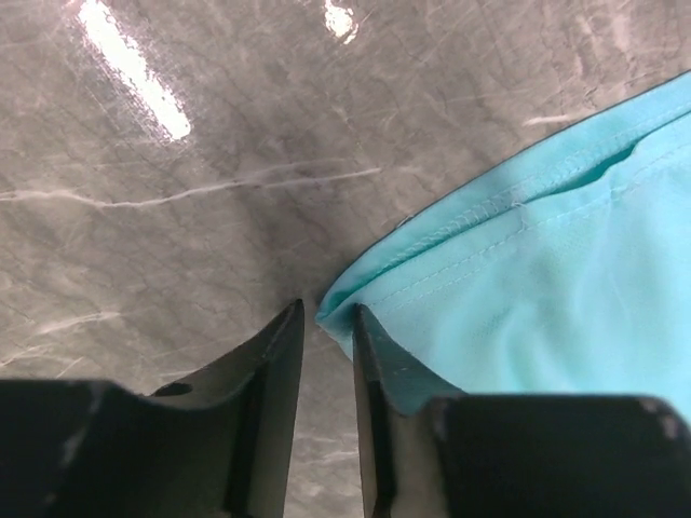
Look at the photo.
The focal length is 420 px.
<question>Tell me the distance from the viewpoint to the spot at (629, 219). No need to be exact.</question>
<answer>6 in</answer>
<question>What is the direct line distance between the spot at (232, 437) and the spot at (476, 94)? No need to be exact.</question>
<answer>4 in</answer>
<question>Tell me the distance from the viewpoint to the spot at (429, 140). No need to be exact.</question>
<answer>5 in</answer>
